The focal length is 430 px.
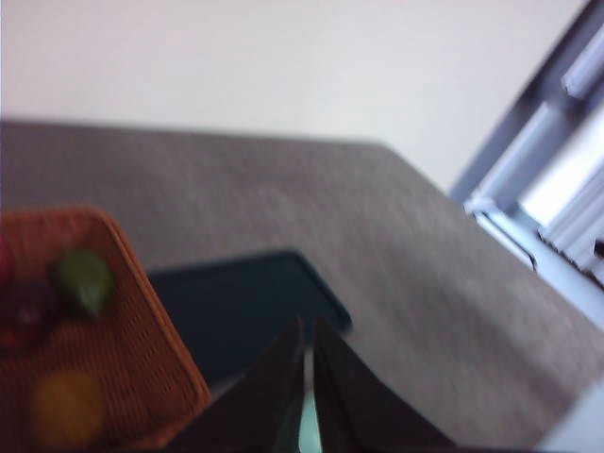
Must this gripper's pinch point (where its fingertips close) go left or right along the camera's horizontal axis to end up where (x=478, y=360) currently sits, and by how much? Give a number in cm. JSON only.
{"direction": "right", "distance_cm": 26.0}

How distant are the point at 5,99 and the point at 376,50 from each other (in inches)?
28.92

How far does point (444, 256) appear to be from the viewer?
0.88 meters

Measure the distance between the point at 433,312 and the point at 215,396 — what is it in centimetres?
40.7

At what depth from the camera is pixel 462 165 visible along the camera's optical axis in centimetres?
164.9

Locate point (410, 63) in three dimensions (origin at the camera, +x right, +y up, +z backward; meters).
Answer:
(0.255, 0.414, -1.089)

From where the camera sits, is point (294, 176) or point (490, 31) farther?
point (490, 31)

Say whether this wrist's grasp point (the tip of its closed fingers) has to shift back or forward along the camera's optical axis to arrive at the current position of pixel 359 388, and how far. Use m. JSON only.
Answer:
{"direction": "back", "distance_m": 0.040}

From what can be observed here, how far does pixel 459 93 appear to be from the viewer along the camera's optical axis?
130.4 centimetres

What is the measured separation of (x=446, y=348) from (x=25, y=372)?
540 millimetres

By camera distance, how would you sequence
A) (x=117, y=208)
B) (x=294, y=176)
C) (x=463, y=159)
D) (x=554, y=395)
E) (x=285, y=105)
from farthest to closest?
(x=463, y=159) → (x=285, y=105) → (x=294, y=176) → (x=554, y=395) → (x=117, y=208)

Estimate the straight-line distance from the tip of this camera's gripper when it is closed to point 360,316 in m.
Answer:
0.53

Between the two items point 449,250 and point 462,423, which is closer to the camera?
point 462,423

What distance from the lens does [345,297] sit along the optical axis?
0.65m

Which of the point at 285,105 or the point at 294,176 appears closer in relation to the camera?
the point at 294,176

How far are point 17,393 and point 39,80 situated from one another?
0.48m

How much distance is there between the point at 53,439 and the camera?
318mm

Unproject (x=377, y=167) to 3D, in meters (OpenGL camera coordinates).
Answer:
(0.174, 0.153, -1.101)

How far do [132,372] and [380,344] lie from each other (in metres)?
0.33

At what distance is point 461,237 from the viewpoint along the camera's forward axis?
0.98 metres

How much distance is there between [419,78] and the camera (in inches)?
45.44

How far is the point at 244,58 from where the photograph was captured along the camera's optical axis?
0.82m

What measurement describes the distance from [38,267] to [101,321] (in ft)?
0.32

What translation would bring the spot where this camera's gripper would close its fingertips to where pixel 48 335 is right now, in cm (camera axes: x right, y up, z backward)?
(-23.6, -6.8, -26.5)

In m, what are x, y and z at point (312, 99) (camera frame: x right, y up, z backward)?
(0.008, 0.295, -0.991)

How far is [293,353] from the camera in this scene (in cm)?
9.8

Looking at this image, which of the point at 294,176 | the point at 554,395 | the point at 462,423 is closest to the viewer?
the point at 462,423
